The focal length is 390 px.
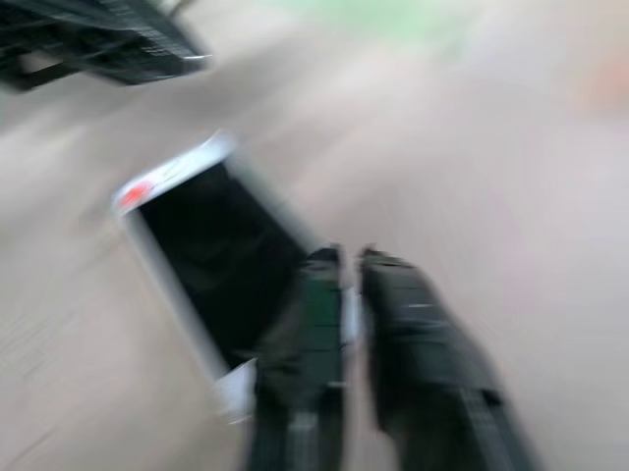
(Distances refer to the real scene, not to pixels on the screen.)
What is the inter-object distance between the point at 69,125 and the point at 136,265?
0.11m

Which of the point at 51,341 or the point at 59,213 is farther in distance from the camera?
the point at 59,213

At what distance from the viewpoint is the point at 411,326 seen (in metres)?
0.07

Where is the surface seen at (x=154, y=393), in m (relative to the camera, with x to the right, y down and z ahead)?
(-0.045, 0.047, 0.114)

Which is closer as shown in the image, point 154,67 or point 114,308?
point 154,67

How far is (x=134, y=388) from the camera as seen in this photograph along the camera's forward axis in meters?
0.12

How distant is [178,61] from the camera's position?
109 mm

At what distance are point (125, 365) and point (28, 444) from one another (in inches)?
1.25

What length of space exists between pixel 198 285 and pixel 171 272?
0.01m

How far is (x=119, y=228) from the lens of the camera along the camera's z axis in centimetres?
15.9

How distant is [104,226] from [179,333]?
0.07m

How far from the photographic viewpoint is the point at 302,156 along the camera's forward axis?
170mm

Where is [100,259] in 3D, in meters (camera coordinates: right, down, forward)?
(-0.081, 0.009, 0.151)

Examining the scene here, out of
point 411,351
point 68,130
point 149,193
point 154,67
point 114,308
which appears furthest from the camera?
point 68,130

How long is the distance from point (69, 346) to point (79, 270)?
3.2cm

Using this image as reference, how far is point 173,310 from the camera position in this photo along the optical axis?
0.13m

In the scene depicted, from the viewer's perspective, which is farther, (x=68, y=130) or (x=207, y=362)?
(x=68, y=130)

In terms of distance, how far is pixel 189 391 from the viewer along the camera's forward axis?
11.2 cm

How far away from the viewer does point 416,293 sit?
74 millimetres

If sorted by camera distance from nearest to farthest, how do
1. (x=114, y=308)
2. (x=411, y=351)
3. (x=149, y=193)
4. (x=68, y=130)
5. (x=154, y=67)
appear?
(x=411, y=351)
(x=154, y=67)
(x=114, y=308)
(x=149, y=193)
(x=68, y=130)

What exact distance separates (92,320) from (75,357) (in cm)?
1.3

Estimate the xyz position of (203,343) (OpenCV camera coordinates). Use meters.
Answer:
(-0.032, 0.034, 0.120)

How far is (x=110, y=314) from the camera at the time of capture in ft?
0.44
